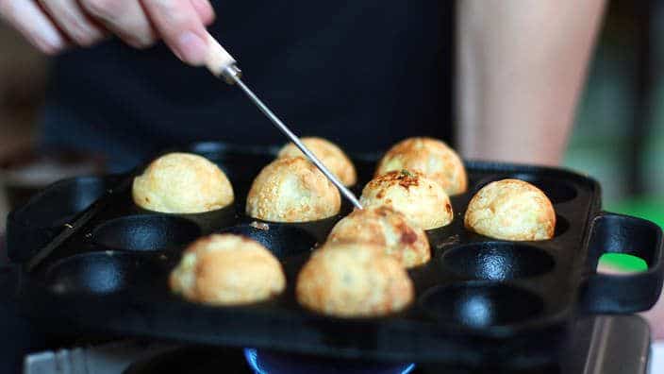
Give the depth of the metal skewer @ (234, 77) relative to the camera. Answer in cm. Close to 52.9 centimeters.
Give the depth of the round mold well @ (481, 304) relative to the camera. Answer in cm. Close to 47.9 centimeters.
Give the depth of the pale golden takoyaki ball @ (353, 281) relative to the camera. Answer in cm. Close to 44.2 centimeters.
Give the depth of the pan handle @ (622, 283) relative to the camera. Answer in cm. Close to 45.4 centimeters.
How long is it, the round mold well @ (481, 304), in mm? Estimated 46 millimeters.
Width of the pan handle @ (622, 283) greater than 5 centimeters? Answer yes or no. no
